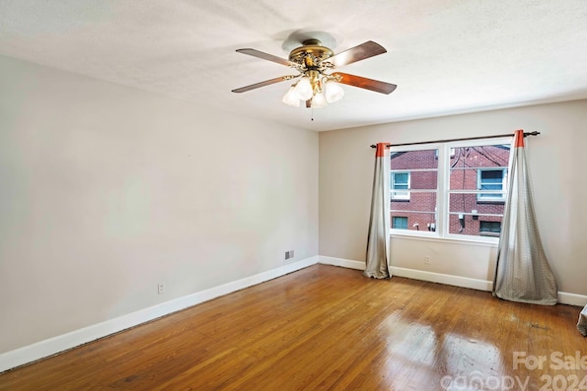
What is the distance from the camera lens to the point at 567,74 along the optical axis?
2.77 m

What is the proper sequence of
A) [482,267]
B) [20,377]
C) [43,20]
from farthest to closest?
[482,267], [20,377], [43,20]

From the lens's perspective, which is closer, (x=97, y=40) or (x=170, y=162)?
(x=97, y=40)

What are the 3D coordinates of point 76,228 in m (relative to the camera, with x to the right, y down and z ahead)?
(-1.96, 0.30, 2.86)

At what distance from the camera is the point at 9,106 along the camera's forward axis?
8.20ft

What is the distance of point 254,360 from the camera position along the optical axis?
2.59 meters

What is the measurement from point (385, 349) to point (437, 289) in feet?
6.55

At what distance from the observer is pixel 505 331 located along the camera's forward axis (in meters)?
3.04

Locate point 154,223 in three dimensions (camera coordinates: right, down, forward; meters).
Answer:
(-1.51, 0.30, 3.43)

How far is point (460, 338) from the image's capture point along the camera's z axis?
9.56 ft

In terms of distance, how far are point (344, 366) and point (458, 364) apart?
0.92 meters

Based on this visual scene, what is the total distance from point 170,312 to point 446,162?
13.7 feet

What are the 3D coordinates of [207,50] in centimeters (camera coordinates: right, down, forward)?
(-63, -107, 234)

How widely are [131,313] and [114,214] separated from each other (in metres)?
1.05

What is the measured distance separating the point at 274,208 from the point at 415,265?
2372 millimetres

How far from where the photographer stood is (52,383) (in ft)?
7.58

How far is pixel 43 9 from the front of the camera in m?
1.80

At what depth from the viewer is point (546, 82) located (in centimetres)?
298

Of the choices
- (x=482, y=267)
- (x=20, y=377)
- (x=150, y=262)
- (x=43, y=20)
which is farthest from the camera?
(x=482, y=267)

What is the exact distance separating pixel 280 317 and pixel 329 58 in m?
2.66

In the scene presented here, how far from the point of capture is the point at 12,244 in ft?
8.24

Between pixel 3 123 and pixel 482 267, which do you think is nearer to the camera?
pixel 3 123

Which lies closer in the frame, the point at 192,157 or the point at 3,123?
the point at 3,123
